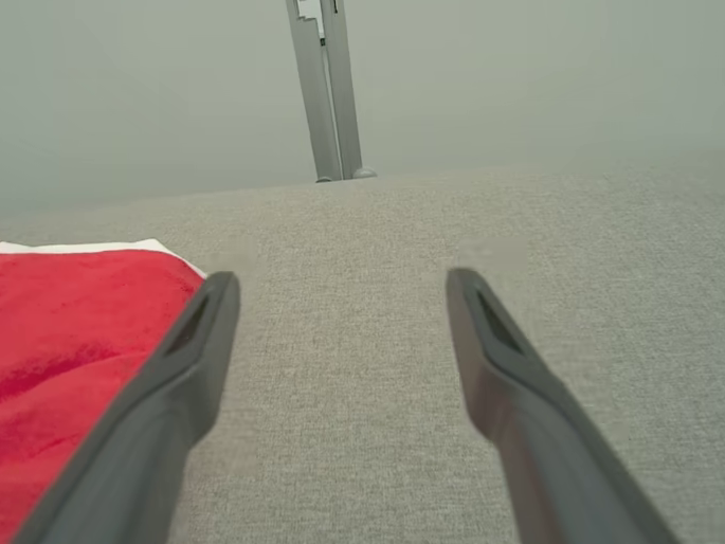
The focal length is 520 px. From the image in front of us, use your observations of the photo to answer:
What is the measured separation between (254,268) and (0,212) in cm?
63.8

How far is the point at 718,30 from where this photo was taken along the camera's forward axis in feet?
1.97

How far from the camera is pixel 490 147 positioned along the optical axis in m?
0.68

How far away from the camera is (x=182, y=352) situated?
8.5 centimetres

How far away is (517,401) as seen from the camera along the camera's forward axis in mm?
81

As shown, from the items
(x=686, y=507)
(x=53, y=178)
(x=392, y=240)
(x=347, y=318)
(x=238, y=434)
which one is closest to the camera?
(x=686, y=507)

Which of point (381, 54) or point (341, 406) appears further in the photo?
point (381, 54)

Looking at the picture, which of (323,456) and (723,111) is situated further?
(723,111)

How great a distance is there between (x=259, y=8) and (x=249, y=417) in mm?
522

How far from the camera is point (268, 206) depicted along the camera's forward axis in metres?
0.43

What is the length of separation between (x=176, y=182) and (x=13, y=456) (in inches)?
22.39

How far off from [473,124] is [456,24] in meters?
0.12

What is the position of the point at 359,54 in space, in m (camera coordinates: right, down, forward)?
(-0.005, -0.265, 0.623)

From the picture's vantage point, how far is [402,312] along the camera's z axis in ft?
0.98

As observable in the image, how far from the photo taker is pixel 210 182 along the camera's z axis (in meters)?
0.71

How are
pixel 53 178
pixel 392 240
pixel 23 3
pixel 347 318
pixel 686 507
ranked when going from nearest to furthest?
pixel 686 507 < pixel 347 318 < pixel 392 240 < pixel 23 3 < pixel 53 178

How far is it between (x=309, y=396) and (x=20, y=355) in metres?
0.13

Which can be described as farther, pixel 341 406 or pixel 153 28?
pixel 153 28

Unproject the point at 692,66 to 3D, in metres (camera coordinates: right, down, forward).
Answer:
(0.387, -0.242, 0.621)

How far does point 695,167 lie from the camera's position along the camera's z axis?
1.358 feet

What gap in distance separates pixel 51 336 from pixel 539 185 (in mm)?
346

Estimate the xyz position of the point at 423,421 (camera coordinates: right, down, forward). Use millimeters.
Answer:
(27, 68, 243)

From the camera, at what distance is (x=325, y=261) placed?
0.35m
